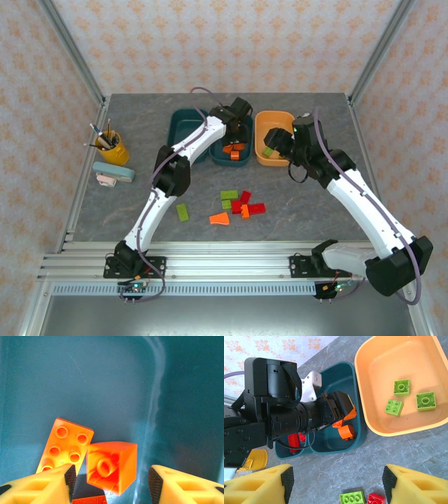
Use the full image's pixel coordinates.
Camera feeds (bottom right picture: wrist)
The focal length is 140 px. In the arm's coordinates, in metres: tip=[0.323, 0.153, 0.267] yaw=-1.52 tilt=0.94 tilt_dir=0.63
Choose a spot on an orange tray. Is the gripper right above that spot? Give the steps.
Orange tray: pixel (392, 367)
Where the gripper would land: (409, 462)
Offset right in the image ≈ -0.005 m
Offset up in the image ≈ 0.232 m
Image right, in the arm's axes = (cos(yaw), sin(yaw)) = (cos(-1.52), sin(-1.52)) = (0.051, -0.999)
Image up, in the arm's axes = (-sin(yaw), cos(yaw)) = (0.999, 0.051)
Move = offset right · image right + offset up · image up = -0.005 · (0.051, -0.999) + 0.232 · (0.999, 0.051) = (0.232, 0.017) m
Goal = tip + move = (0.323, 0.153) + (0.232, 0.017) = (0.555, 0.170) m
Length of the move = √(0.232² + 0.017²) = 0.233 m
Lined up (within 0.02 m)? 0.233 ≥ 0.02, so no
